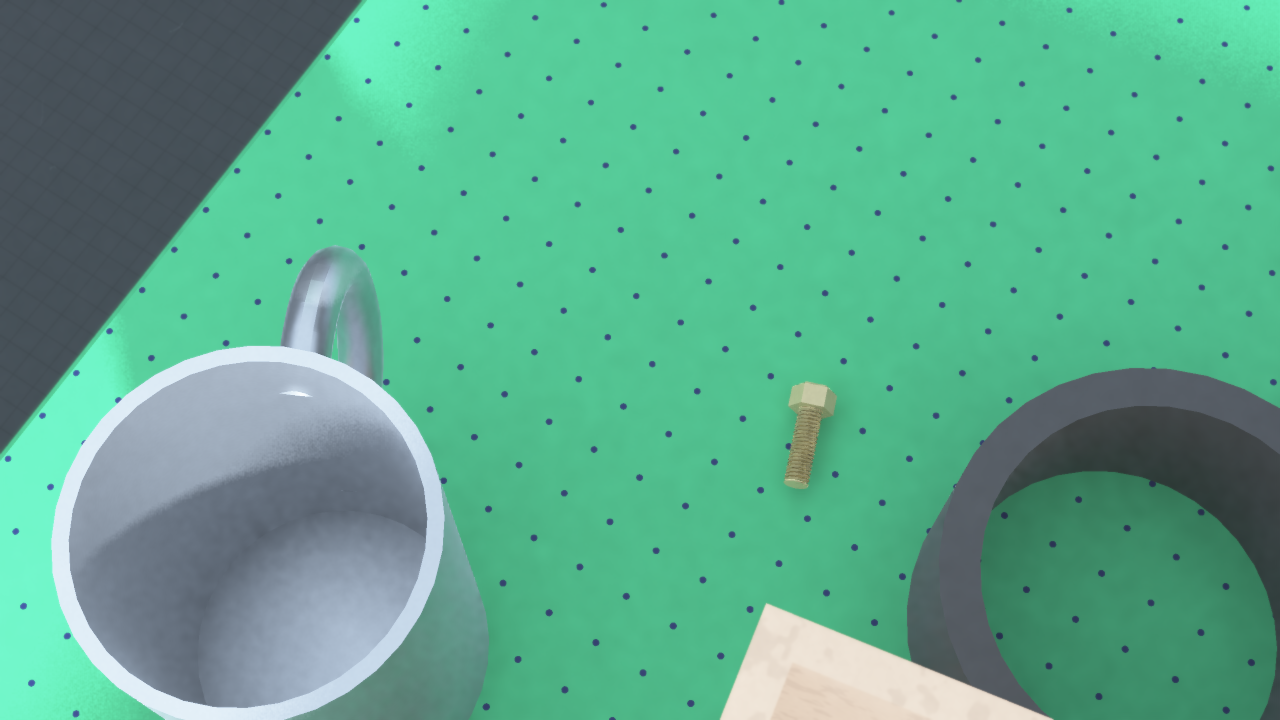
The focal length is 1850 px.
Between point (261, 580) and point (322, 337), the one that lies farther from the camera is point (261, 580).
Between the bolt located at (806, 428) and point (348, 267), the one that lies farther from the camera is the bolt located at (806, 428).
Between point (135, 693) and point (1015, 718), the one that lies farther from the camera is point (135, 693).
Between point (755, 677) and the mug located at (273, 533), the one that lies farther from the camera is the mug located at (273, 533).
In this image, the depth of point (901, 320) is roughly 449 millimetres.
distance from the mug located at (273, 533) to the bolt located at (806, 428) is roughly 126 millimetres
